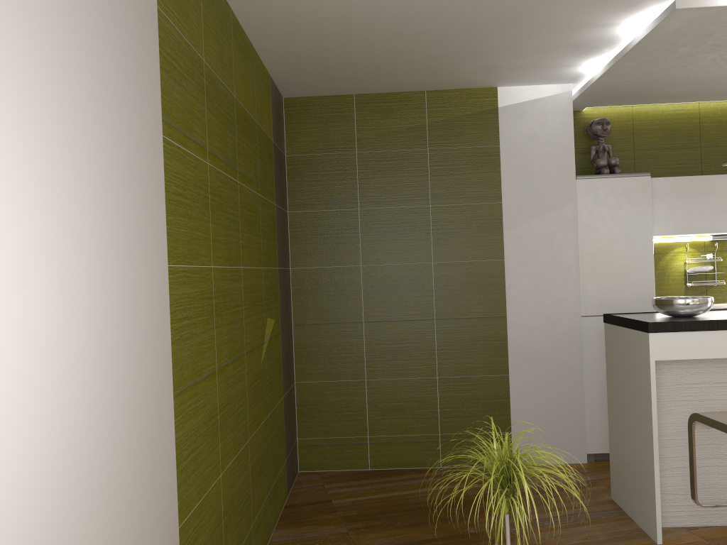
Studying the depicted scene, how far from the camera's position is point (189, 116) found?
90.4 inches

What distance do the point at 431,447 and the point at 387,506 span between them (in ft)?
2.64

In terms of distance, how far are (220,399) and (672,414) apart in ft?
7.96

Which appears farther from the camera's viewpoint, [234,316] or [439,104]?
[439,104]

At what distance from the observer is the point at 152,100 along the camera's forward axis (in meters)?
1.93

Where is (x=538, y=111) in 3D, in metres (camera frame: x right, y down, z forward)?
(1.27, -1.17, 4.56)

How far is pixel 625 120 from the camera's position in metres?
5.01

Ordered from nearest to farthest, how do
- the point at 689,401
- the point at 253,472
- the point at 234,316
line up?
the point at 234,316
the point at 253,472
the point at 689,401

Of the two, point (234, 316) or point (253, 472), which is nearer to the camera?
point (234, 316)

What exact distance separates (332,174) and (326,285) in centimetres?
81

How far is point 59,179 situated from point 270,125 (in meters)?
2.76

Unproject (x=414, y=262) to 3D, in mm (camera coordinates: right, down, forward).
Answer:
(375, -75, 4589)

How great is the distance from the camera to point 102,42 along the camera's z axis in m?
1.59

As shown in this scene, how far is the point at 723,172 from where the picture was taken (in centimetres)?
498

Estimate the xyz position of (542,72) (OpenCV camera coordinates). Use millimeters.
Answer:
(1217, -1356, 4273)

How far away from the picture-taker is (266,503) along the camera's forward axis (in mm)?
3408

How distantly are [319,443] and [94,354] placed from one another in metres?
3.33

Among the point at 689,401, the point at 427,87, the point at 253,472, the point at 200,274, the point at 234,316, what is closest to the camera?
the point at 200,274

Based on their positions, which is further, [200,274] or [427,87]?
[427,87]

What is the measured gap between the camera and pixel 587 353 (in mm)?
4559

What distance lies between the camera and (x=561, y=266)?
4560 millimetres

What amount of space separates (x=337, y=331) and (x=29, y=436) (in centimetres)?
344

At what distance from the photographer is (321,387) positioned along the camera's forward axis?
15.1 ft
